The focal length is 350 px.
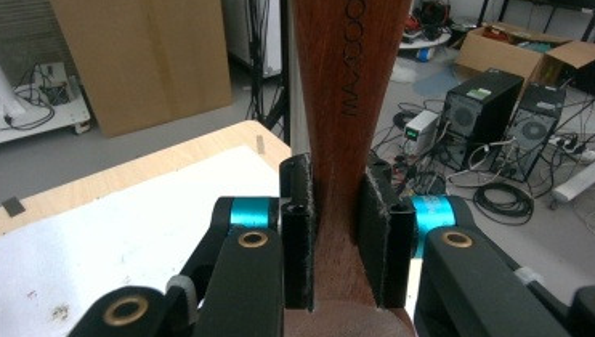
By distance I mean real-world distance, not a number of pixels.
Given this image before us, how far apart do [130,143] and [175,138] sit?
224 millimetres

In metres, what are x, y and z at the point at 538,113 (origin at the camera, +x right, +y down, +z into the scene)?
(0.945, -0.218, 1.364)

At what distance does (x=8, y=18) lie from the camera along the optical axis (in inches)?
73.58

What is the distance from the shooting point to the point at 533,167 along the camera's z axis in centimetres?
147.2

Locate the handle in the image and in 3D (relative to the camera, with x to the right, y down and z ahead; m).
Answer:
[340, 140], at (0.010, -0.006, 0.079)

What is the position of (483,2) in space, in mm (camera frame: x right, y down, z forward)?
(1371, -1224, 2561)

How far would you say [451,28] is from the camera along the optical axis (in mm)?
2803

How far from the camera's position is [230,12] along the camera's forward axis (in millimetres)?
2214

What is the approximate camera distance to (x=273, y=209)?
3.36 inches

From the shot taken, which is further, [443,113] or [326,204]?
[443,113]

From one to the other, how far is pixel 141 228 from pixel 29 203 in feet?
0.718

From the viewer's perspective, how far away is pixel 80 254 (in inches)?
17.85

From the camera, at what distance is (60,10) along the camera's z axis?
143.5 centimetres

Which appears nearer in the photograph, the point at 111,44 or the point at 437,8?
the point at 111,44

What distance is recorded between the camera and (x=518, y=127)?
142.1 cm

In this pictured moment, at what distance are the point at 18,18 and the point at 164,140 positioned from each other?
107.5cm

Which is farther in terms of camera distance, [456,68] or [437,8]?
[437,8]

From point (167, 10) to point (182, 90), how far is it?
0.410 meters
